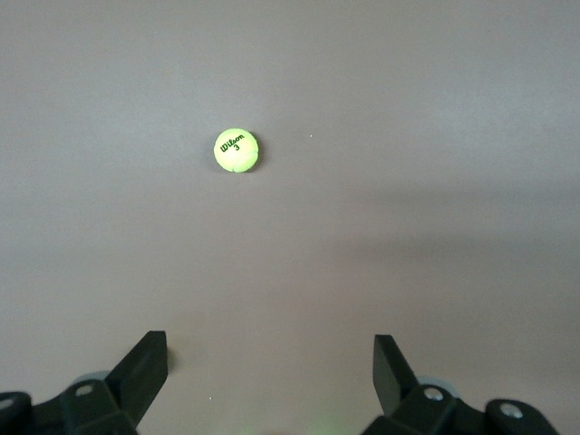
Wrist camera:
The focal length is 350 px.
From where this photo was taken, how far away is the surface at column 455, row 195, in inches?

about 23.5 inches

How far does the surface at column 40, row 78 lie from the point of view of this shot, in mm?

about 577 millimeters

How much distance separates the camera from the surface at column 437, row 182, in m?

about 0.594 meters

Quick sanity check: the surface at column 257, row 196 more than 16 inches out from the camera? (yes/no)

yes

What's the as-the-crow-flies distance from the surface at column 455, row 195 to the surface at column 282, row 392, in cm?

about 48.4 centimeters

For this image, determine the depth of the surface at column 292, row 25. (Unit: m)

about 0.554 meters

